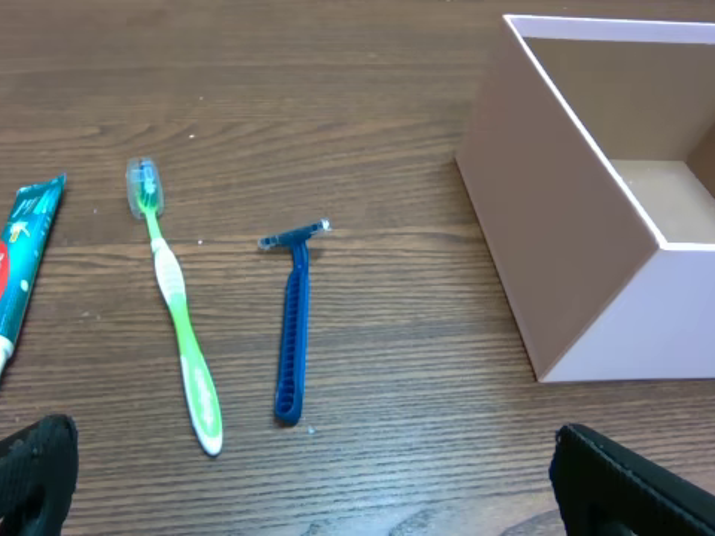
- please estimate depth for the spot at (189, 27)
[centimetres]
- 45.7 cm
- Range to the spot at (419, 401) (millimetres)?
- 232 mm
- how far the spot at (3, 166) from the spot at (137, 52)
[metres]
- 0.172 m
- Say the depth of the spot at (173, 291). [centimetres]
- 24.7 cm
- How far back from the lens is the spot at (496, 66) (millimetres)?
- 289 mm
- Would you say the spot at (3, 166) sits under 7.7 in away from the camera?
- no
